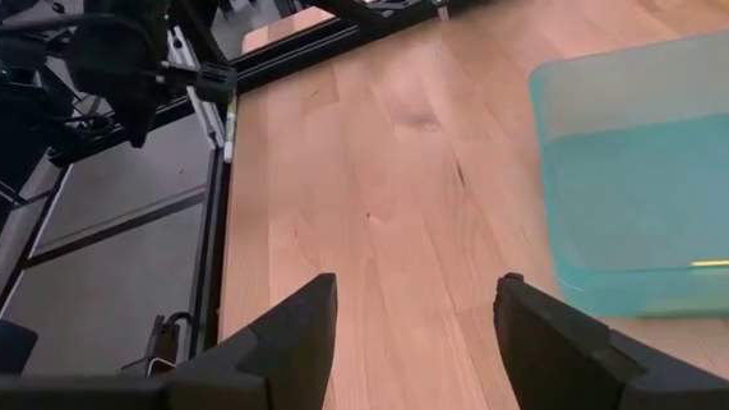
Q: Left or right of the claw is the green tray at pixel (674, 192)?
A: right
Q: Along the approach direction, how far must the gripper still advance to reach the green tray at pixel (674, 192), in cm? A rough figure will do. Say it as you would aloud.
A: nineteen centimetres
